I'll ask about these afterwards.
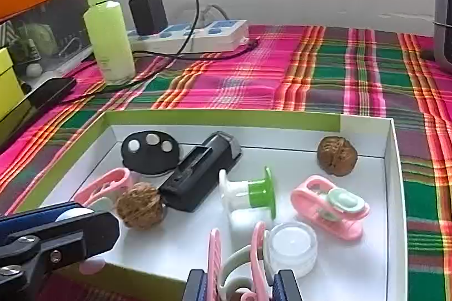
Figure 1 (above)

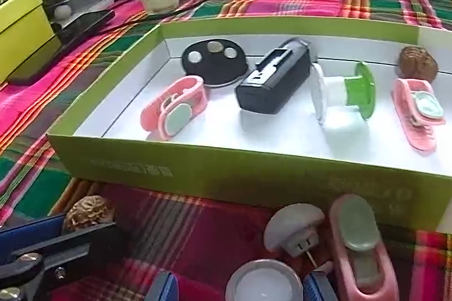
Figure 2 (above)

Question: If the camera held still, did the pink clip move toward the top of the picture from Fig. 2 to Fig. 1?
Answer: No.

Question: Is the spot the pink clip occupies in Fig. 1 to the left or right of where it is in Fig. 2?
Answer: Right.

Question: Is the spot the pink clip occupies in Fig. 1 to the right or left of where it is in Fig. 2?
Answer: Right.

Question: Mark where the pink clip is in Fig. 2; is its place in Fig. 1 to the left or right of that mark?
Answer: Right.

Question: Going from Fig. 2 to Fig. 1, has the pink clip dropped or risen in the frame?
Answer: Dropped.

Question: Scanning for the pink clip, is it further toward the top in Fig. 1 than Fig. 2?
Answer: No.

